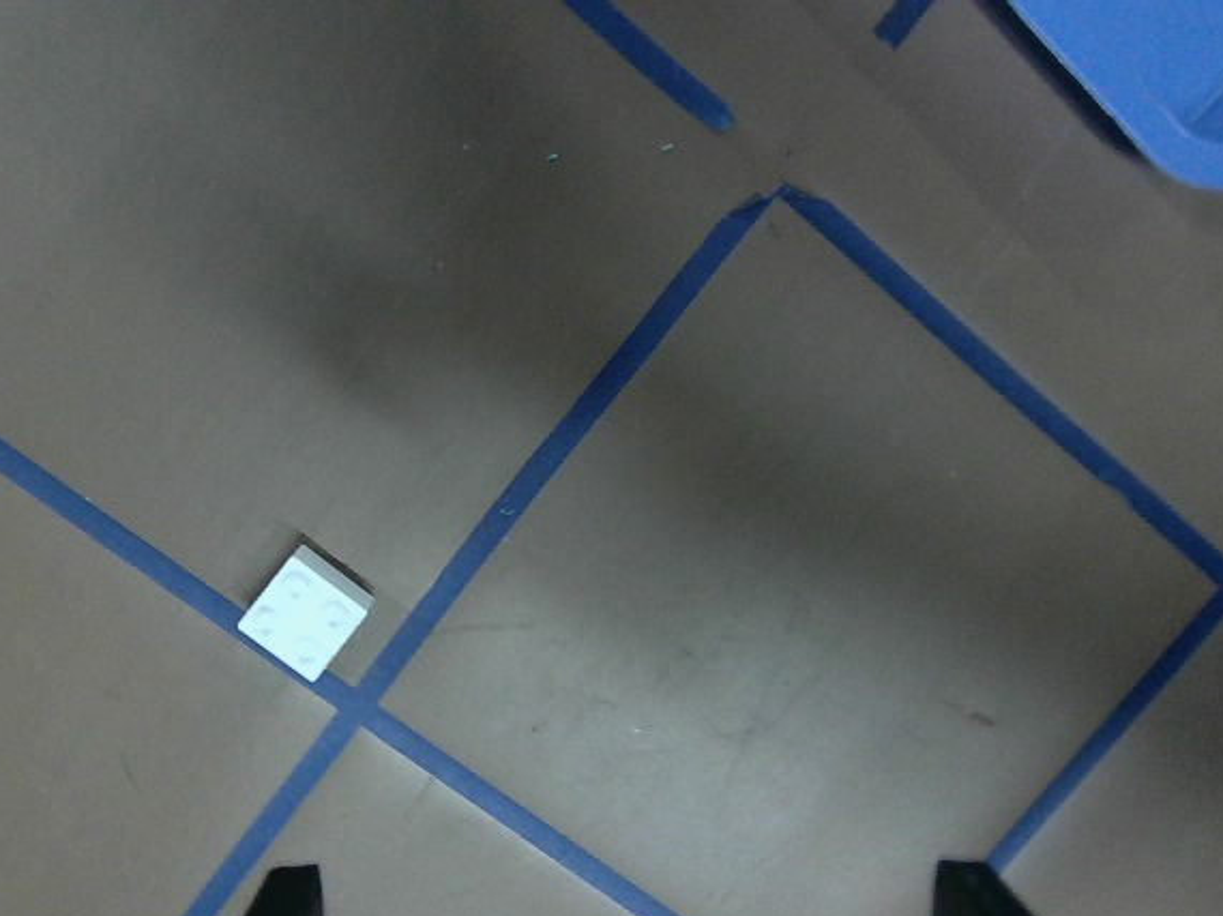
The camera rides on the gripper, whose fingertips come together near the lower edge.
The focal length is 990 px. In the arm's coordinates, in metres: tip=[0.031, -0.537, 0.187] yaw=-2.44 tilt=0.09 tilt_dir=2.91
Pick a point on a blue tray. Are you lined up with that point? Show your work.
Blue tray: pixel (1153, 58)
Going straight down, the gripper lands at: (559, 581)
Gap right in the picture ≈ 0.201 m
Gap up in the picture ≈ 0.174 m
Picture right, in the arm's axes = (cos(yaw), sin(yaw)) = (cos(-2.44), sin(-2.44)) = (-0.764, -0.645)
Picture up, in the arm's axes = (-sin(yaw), cos(yaw)) = (0.645, -0.764)
Move = gap right × picture right + gap up × picture up = 0.201 × (-0.764, -0.645) + 0.174 × (0.645, -0.764) = (-0.041, -0.263) m
New position = tip + move = (0.031, -0.537) + (-0.041, -0.263) = (-0.010, -0.800) m
Distance to move = √((-0.041)² + (-0.263)²) = 0.266 m
Lined up (within 0.02 m)? 0.266 ≥ 0.02, so no
